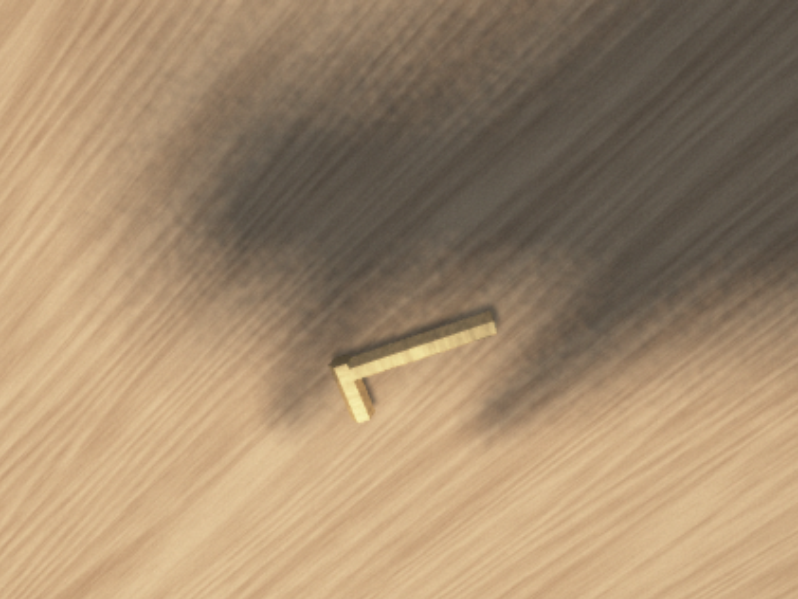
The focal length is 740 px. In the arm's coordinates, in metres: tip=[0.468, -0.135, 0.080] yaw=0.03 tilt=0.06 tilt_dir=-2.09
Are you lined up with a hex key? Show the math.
Hex key: at (400, 355)
Spot straight below the gripper: (331, 473)
Gap right in the picture ≈ 0.013 m
Gap up in the picture ≈ 0.032 m
Picture right, in the arm's axes = (cos(yaw), sin(yaw)) = (cos(0.03), sin(0.03)) = (1.000, 0.030)
Picture up, in the arm's axes = (-sin(yaw), cos(yaw)) = (-0.030, 1.000)
Move = gap right * picture right + gap up * picture up = 0.013 * (1.000, 0.030) + 0.032 * (-0.030, 1.000) = (0.012, 0.032) m
New position = tip + move = (0.468, -0.135) + (0.012, 0.032) = (0.480, -0.103) m
Distance to move = sqrt(0.012^2 + 0.032^2) = 0.034 m
Lined up (within 0.02 m)? 0.034 >= 0.02, so no
